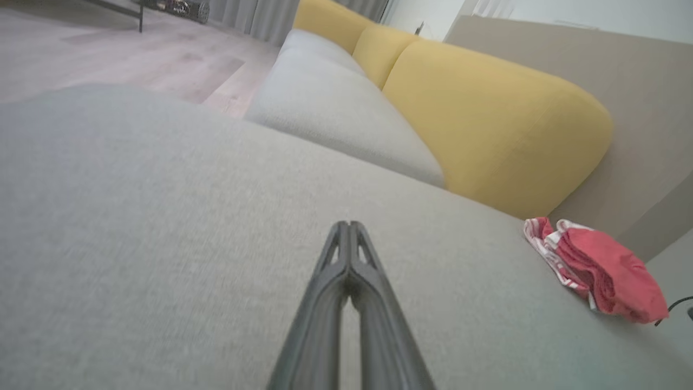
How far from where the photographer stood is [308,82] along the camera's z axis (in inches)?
32.45

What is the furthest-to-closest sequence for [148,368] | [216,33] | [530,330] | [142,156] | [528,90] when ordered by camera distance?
1. [216,33]
2. [528,90]
3. [530,330]
4. [142,156]
5. [148,368]

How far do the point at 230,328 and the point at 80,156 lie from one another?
0.690 feet

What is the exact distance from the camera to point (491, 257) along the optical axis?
0.361m

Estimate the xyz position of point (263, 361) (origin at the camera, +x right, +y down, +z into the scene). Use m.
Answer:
(-0.051, 0.097, 0.164)

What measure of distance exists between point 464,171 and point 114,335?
31.54 inches

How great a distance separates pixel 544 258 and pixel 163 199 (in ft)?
1.782

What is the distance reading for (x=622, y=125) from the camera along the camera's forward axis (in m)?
0.691

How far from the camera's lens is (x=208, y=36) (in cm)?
225.8

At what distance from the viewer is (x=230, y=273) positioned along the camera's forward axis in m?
0.195

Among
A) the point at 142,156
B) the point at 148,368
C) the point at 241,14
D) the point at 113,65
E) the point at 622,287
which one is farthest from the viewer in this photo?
the point at 241,14

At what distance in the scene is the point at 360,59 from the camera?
219.1cm

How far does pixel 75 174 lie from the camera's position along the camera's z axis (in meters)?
0.208

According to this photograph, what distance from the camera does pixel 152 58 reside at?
1.395m

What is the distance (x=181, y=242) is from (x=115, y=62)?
155.9 centimetres

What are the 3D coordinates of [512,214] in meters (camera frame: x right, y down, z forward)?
(0.482, 0.022, 0.761)

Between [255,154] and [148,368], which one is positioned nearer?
[148,368]

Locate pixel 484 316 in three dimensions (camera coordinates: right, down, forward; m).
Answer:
(0.141, 0.112, 0.267)

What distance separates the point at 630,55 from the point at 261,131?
104.5 cm

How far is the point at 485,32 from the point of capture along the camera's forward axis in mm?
1336

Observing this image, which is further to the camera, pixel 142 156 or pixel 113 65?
pixel 113 65

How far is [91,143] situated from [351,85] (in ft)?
3.141

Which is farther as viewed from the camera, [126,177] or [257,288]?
[126,177]
